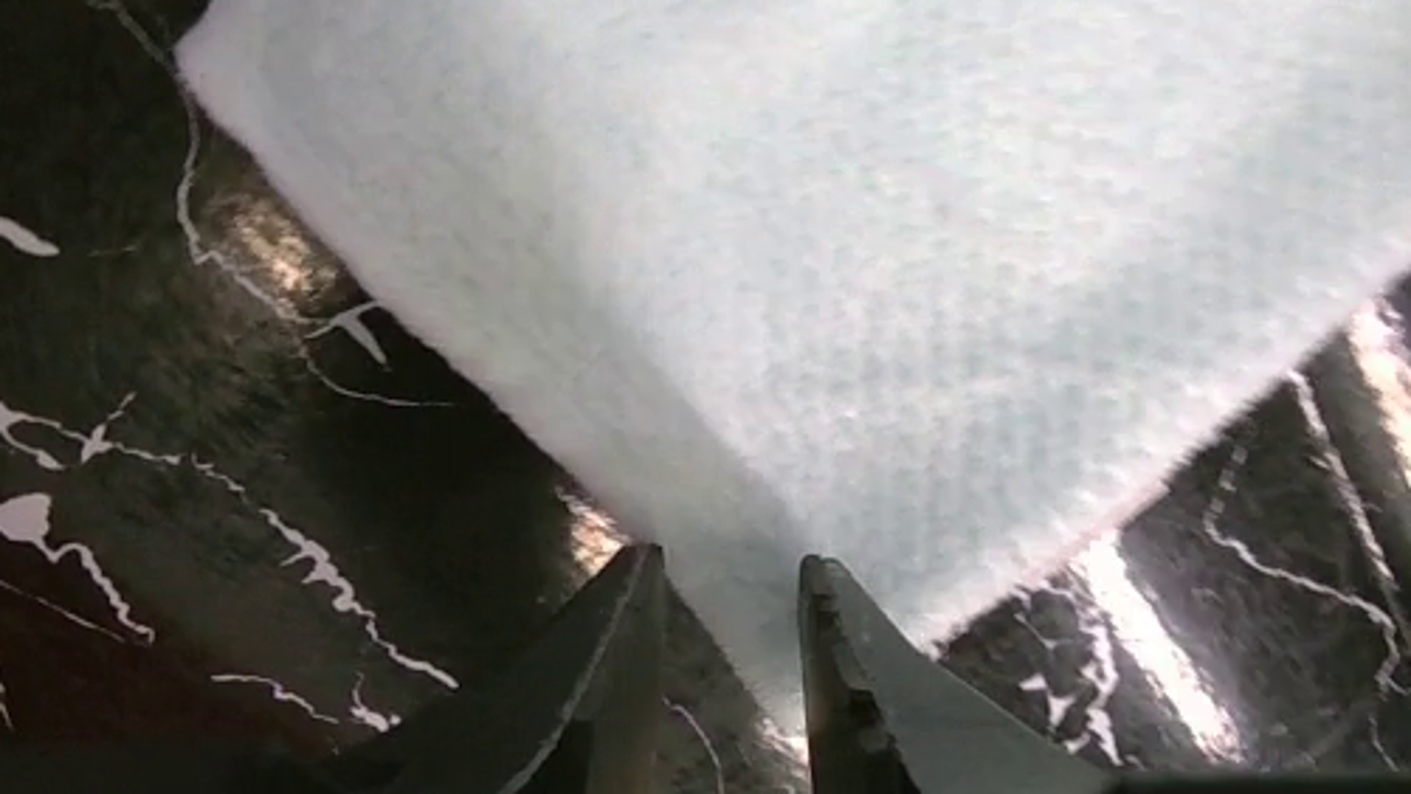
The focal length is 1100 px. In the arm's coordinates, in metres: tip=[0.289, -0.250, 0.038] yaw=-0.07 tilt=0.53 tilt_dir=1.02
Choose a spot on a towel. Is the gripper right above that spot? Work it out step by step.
Towel: at (868, 145)
Spot straight below the gripper: (716, 559)
Offset right in the image ≈ 0.020 m
Offset up in the image ≈ 0.057 m
Image right, in the arm's axes = (cos(yaw), sin(yaw)) = (cos(-0.07), sin(-0.07)) = (0.998, -0.070)
Image up, in the arm's axes = (-sin(yaw), cos(yaw)) = (0.070, 0.998)
Move = offset right · image right + offset up · image up = 0.020 · (0.998, -0.070) + 0.057 · (0.070, 0.998) = (0.024, 0.055) m
Goal = tip + move = (0.289, -0.250) + (0.024, 0.055) = (0.313, -0.195) m
Length of the move = √(0.024² + 0.055²) = 0.060 m
Lined up (within 0.02 m)? 0.060 ≥ 0.02, so no
